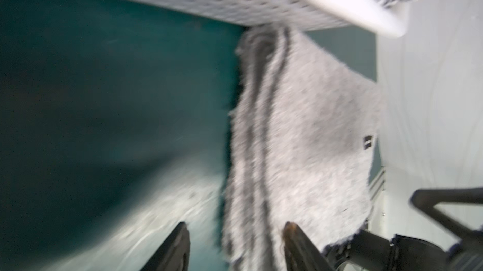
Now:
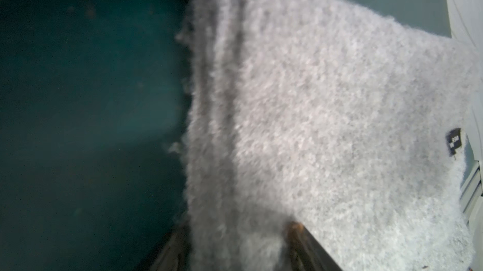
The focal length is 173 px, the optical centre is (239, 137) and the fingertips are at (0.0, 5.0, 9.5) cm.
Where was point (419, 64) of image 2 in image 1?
[354, 93]
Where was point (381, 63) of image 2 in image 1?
[336, 88]
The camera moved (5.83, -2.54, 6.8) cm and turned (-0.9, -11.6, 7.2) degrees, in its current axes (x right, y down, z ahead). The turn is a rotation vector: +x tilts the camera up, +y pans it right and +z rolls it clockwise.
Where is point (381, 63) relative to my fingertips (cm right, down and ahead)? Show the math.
Same point in image 1: (336, 88)
Lens distortion: small
Without the rotation = (336, 88) rotated by (0.9, 11.6, -7.2) degrees = (381, 61)
Disparity in y = 61 − 63 = -2 px, too small to triangulate
Depth by eye ≈ 11.0 cm
Right of the camera ≈ 9.1 cm
Down from the camera ≈ -4.5 cm
From the fingertips = (right, down, depth) − fingertips = (9.1, -4.5, 11.0) − (0.0, 5.0, 9.5) = (9.1, -9.5, 1.5) cm
Between the fingers? no
